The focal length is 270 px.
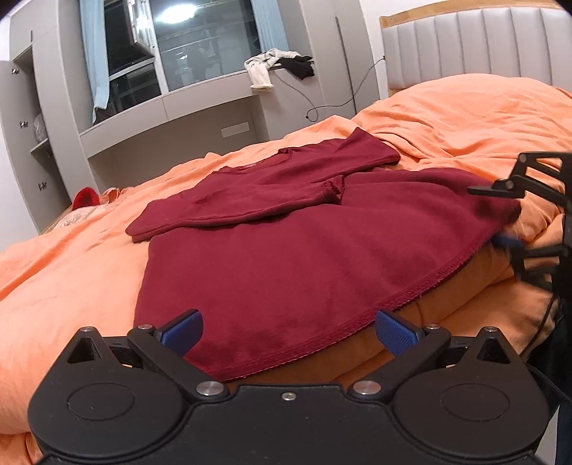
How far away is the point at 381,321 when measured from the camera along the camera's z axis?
0.428 feet

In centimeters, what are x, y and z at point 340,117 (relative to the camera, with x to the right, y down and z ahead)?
(14.6, -39.3, 73.3)

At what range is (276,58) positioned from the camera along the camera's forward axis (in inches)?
63.86

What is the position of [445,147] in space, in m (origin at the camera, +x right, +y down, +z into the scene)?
(0.337, -0.220, 0.487)

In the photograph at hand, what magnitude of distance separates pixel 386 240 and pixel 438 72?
54.02 inches

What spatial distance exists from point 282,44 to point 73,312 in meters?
2.503

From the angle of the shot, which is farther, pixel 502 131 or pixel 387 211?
pixel 502 131

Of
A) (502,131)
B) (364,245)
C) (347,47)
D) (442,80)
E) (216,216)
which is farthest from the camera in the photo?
(347,47)

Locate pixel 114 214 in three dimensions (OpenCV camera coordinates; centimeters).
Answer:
(-40.9, -7.8, 52.0)

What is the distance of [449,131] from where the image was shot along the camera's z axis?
1.724 feet

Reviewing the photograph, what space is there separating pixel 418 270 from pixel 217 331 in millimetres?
157

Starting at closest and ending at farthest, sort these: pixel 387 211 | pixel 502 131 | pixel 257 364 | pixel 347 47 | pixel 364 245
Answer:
pixel 257 364 < pixel 364 245 < pixel 387 211 < pixel 502 131 < pixel 347 47

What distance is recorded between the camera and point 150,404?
0.169ft

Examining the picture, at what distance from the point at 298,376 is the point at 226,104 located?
2408 mm

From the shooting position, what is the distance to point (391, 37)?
1.169 metres

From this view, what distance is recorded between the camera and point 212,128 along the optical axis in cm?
214.0

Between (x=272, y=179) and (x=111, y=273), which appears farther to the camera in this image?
(x=272, y=179)

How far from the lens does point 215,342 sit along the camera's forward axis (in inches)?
6.82

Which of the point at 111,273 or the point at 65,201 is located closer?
the point at 111,273

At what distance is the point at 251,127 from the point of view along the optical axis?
224.2 cm

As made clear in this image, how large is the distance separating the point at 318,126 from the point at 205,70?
6.839ft

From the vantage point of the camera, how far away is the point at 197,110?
159.4 centimetres

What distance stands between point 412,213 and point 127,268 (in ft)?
1.062
